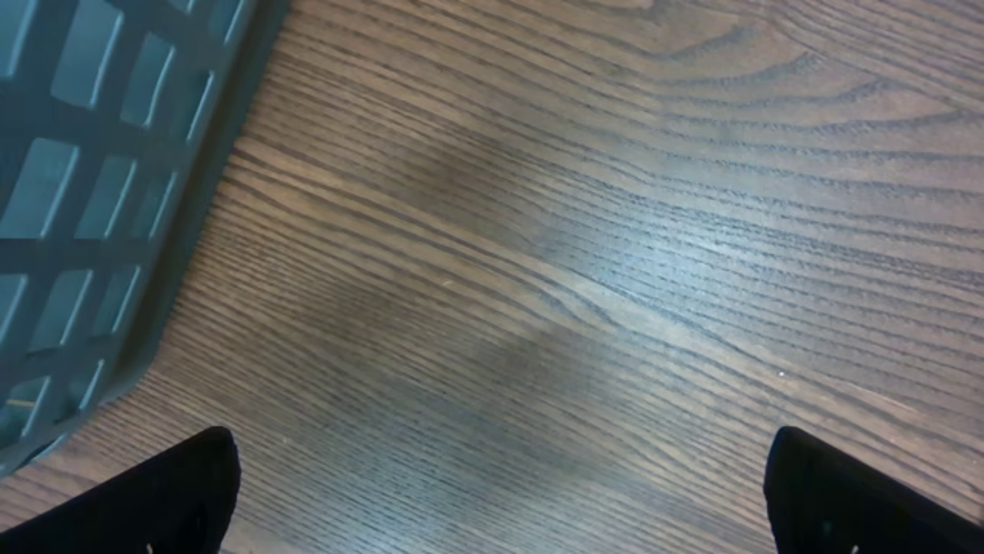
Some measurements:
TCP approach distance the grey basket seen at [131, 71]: 7.7 cm.
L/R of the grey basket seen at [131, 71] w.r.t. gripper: Left.
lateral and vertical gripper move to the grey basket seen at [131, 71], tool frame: Left: 10.0 cm, then up: 6.3 cm.
